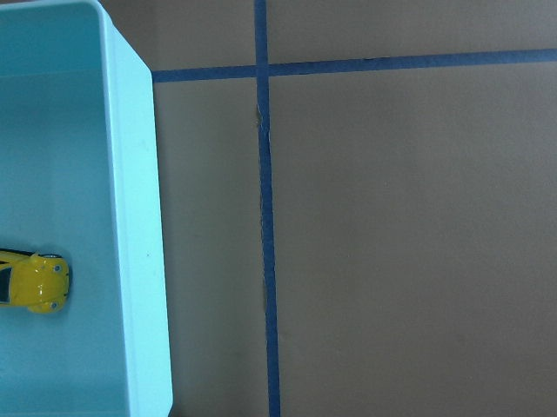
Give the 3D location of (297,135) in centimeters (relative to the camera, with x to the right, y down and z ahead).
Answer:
(1.6, -6.2, 34.8)

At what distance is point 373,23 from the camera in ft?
1.116

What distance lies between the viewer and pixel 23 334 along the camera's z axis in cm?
36.0

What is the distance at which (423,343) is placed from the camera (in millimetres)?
352

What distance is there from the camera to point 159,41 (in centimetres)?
34.9

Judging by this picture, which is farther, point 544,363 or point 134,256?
point 544,363

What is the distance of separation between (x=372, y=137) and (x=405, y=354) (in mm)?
193

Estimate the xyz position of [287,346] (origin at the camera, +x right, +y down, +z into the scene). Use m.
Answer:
(0.008, 0.124, 0.357)

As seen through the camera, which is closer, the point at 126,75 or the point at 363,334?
the point at 126,75

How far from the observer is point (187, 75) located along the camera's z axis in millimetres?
350

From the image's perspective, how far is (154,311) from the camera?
0.317m

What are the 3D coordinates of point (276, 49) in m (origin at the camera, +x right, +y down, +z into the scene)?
(-0.002, -0.136, 0.345)

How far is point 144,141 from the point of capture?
0.318 meters

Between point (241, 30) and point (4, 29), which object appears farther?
point (241, 30)

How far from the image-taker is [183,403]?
364 mm

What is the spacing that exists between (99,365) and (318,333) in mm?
198

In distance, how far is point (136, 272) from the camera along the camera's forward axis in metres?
0.278

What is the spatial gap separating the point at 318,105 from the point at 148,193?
0.526 ft

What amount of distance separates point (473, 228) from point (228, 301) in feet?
0.729

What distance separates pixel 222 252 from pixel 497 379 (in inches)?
10.45

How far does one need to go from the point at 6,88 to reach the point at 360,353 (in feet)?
1.276
